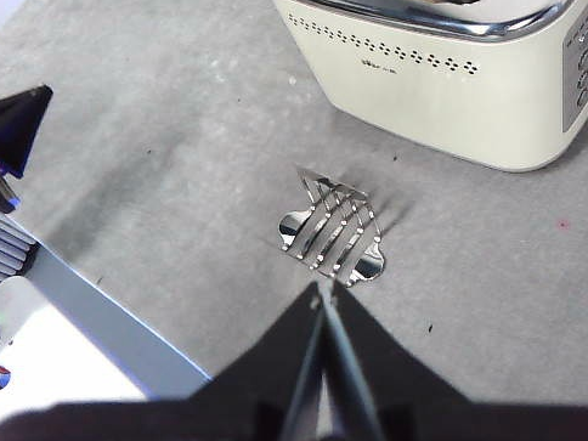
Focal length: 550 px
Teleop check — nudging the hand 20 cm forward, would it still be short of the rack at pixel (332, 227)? yes
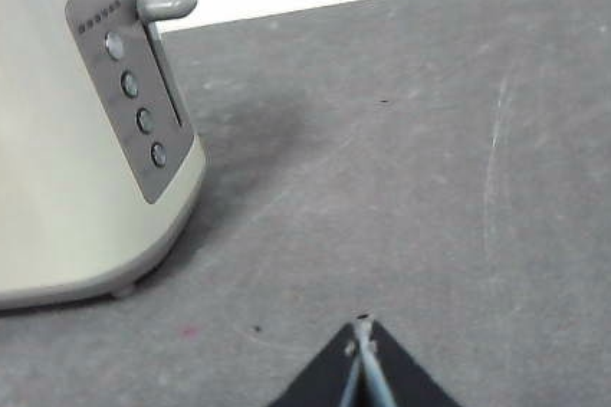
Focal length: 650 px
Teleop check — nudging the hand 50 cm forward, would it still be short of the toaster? no
